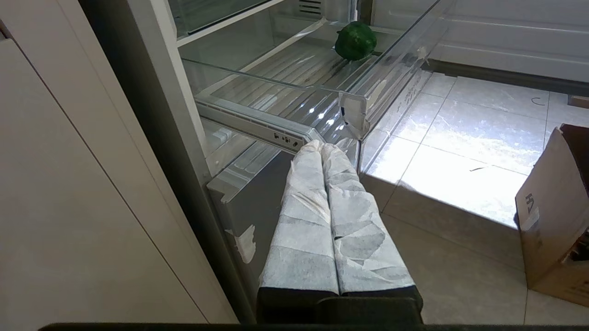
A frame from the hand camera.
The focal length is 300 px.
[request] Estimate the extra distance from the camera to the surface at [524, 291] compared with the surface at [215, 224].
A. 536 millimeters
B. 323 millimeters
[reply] A.
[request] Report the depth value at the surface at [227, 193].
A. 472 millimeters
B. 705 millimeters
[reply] A.
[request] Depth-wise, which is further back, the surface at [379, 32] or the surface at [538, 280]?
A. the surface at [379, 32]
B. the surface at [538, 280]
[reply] B.
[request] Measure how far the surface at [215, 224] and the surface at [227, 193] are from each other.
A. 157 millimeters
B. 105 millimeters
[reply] B.
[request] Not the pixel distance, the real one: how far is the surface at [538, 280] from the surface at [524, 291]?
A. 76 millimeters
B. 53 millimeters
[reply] A.
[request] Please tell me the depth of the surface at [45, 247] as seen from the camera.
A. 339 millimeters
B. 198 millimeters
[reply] A.
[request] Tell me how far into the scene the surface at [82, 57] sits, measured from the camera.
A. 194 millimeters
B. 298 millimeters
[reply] B.
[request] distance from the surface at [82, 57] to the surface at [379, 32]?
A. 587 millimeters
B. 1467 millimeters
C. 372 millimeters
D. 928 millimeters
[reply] A.
